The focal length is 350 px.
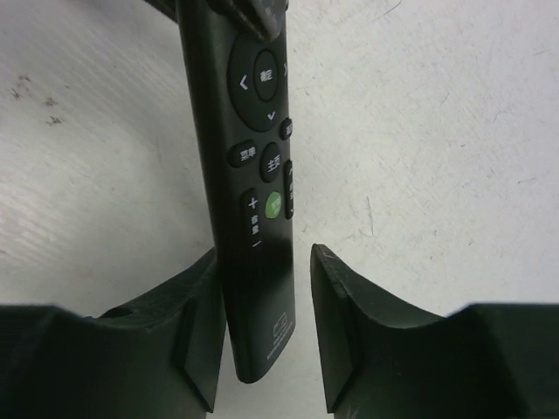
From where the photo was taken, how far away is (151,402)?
61 mm

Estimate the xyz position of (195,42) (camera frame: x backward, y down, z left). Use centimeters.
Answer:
(-7.8, -3.8, 1.9)

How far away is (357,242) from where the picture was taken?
0.688ft

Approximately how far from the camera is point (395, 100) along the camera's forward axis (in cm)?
21.2

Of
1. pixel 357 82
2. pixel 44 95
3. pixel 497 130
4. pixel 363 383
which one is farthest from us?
pixel 497 130

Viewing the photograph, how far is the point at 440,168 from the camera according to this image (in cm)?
23.2

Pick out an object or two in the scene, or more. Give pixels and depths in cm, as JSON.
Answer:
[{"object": "remote control", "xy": [250, 131], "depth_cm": 9.4}]

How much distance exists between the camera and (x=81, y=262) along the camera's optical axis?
15.1 cm

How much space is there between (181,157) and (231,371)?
0.116m

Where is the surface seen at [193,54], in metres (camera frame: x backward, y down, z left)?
(-0.080, -0.036, 0.020)

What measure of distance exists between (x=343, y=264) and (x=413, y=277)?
0.137 metres

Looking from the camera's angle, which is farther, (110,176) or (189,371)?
(110,176)

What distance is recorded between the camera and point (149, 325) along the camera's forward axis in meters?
0.061

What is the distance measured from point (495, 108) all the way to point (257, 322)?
23.9 centimetres

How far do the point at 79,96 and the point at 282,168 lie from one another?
9.9 cm

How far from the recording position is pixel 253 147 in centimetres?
9.7

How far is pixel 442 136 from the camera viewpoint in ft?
0.756

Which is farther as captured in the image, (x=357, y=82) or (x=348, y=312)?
(x=357, y=82)
